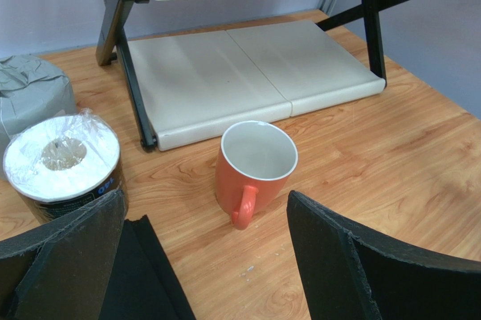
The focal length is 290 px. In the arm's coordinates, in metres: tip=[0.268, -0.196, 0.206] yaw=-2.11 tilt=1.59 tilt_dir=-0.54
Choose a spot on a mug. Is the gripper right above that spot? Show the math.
Mug: at (253, 185)
Spot straight below the gripper: (185, 300)
Offset right in the picture ≈ 0.057 m
Offset up in the picture ≈ 0.086 m
Picture right, in the arm's axes = (cos(yaw), sin(yaw)) = (cos(-2.11), sin(-2.11)) = (-0.513, -0.858)
Picture up, in the arm's axes = (-sin(yaw), cos(yaw)) = (0.858, -0.513)
Move = offset right · picture right + offset up · picture up = 0.057 · (-0.513, -0.858) + 0.086 · (0.858, -0.513) = (0.045, -0.093) m
New position = tip + move = (0.268, -0.196) + (0.045, -0.093) = (0.313, -0.289) m
Distance to move = √(0.045² + (-0.093)²) = 0.103 m
Lined up (within 0.02 m)? 0.103 ≥ 0.02, so no
